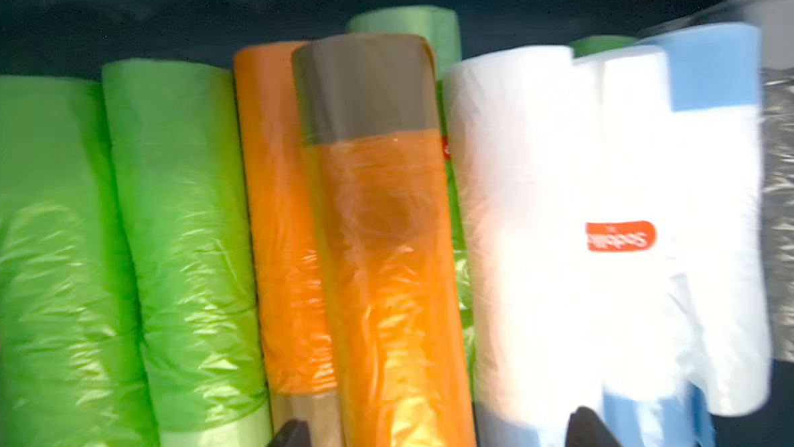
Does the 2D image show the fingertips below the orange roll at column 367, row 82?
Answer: yes
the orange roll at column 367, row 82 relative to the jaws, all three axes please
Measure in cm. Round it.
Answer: left: 2, up: 5, forward: 6
